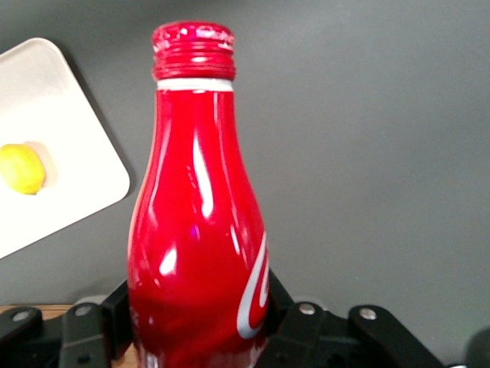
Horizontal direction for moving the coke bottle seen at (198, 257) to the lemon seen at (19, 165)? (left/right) left
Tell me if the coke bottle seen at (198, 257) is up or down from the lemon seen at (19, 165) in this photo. down
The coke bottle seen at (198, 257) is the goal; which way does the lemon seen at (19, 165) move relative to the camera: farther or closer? closer
